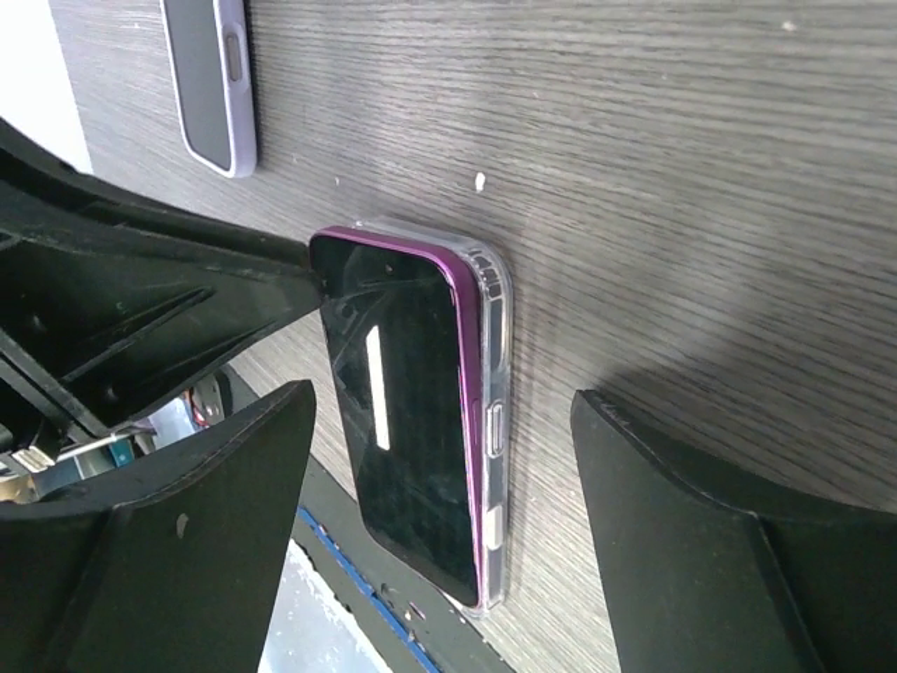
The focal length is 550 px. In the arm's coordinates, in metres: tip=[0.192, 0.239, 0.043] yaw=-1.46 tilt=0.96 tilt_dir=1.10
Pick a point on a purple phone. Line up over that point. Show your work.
Purple phone: pixel (400, 311)
Spot straight below the gripper: (488, 382)
Error right in the picture ~ -0.029 m
Error up in the picture ~ 0.015 m
Picture right, in the arm's axes = (cos(yaw), sin(yaw)) = (cos(-1.46), sin(-1.46)) = (0.111, -0.994)
Picture up, in the arm's axes = (-sin(yaw), cos(yaw)) = (0.994, 0.111)
Move = error right * picture right + error up * picture up = -0.029 * (0.111, -0.994) + 0.015 * (0.994, 0.111) = (0.012, 0.030) m
Target = tip + move = (0.192, 0.239) + (0.012, 0.030) = (0.204, 0.269) m
Length of the move = sqrt(0.012**2 + 0.030**2) = 0.032 m
Lined up to begin with (within 0.02 m)? 0.032 >= 0.02, so no
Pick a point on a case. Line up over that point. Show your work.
Case: pixel (491, 272)
Spot straight below the gripper: (488, 382)
Error right in the picture ~ -0.006 m
Error up in the picture ~ 0.031 m
Picture right, in the arm's axes = (cos(yaw), sin(yaw)) = (cos(-1.46), sin(-1.46)) = (0.111, -0.994)
Picture up, in the arm's axes = (-sin(yaw), cos(yaw)) = (0.994, 0.111)
Move = error right * picture right + error up * picture up = -0.006 * (0.111, -0.994) + 0.031 * (0.994, 0.111) = (0.030, 0.009) m
Target = tip + move = (0.192, 0.239) + (0.030, 0.009) = (0.222, 0.248) m
Length of the move = sqrt(0.030**2 + 0.009**2) = 0.031 m
Lined up to begin with (within 0.02 m)? 0.031 >= 0.02, so no
